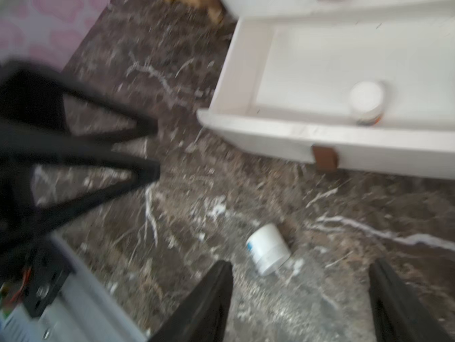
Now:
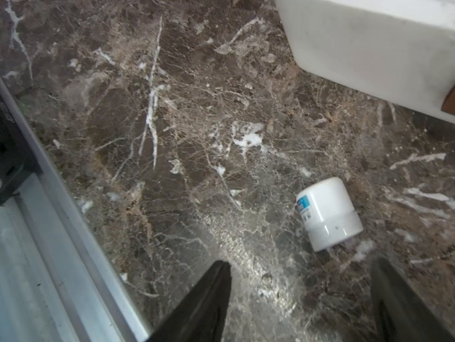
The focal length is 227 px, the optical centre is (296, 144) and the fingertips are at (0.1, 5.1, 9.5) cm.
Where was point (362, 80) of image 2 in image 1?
[277, 154]
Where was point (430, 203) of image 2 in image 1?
[332, 224]
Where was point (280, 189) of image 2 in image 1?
[241, 239]
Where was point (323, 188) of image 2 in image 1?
[260, 233]
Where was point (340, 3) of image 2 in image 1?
[239, 129]
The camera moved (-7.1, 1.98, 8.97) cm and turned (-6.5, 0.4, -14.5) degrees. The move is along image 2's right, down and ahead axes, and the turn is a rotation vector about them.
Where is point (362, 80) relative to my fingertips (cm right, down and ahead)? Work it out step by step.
Same point in image 1: (277, 154)
Lens distortion: small
With the camera's turn undone = (277, 154) rotated by (6.5, -0.4, 14.5) degrees = (277, 123)
Disparity in x = 277 - 362 = -85 px
Pixels from centre = 277 - 296 = -19 px
Depth = (focal length · move right - pixels from centre · move ahead) / disparity = (227 · (-7.1) - (-19) · 8.97) / (-85) = (-1611.7 - (-170.43)) / (-85) = -1441.27 / (-85) = 17.0 cm
Right of the camera ≈ 4.9 cm
Down from the camera ≈ -4.5 cm
Offset = (right, down, depth) - fingertips = (4.9, -4.5, 17.0) - (0.1, 5.1, 9.5) = (4.8, -9.6, 7.5) cm
Between the fingers? no
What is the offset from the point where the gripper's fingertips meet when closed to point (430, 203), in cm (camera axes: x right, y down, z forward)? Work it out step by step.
Same point in image 1: (332, 224)
Lens distortion: small
With the camera's turn undone = (332, 224) rotated by (6.5, -0.4, 14.5) degrees = (312, 202)
Disparity in x = 312 - 430 = -118 px
Pixels from centre = 312 - 296 = 16 px
Depth = (focal length · move right - pixels from centre · move ahead) / disparity = (227 · (-7.1) - 16 · 8.97) / (-118) = (-1611.7 - 143.52) / (-118) = -1755.22 / (-118) = 14.9 cm
Right of the camera ≈ 8.9 cm
Down from the camera ≈ 3.6 cm
Offset = (right, down, depth) - fingertips = (8.9, 3.6, 14.9) - (0.1, 5.1, 9.5) = (8.8, -1.5, 5.4) cm
Between the fingers? no
